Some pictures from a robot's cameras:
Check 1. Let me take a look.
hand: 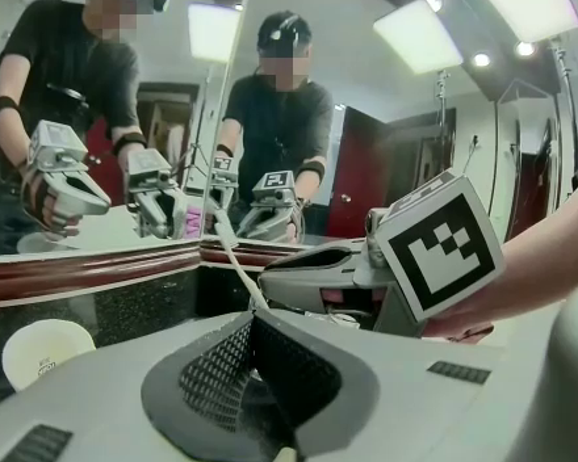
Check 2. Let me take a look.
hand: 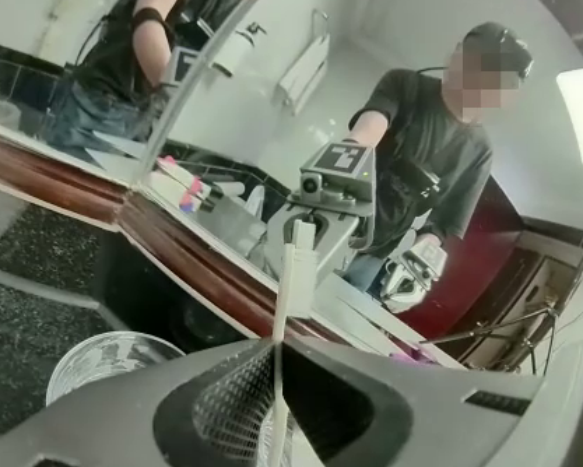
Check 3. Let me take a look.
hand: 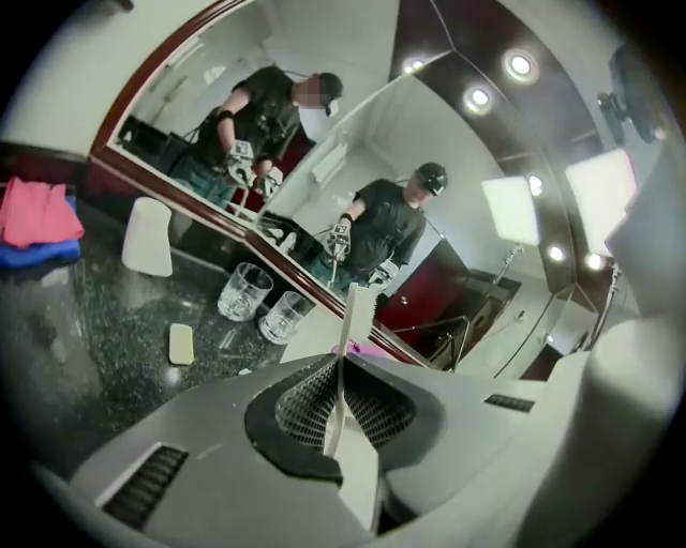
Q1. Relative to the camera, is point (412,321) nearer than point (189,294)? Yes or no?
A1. no

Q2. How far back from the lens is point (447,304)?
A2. 1898 mm

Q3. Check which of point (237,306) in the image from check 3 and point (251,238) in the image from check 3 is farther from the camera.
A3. point (251,238) in the image from check 3

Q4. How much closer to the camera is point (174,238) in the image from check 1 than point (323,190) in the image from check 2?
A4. 35 mm

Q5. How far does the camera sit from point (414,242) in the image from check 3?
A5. 981 mm

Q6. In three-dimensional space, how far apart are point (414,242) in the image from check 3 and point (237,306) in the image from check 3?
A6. 1008 mm

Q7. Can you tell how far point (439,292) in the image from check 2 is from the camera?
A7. 1480 mm

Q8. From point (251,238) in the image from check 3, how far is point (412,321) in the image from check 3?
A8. 2029 mm

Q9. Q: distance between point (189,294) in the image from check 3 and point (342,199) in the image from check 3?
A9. 1758 mm

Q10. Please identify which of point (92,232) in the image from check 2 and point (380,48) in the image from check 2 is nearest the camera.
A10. point (92,232) in the image from check 2

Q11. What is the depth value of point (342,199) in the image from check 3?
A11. 1738 mm

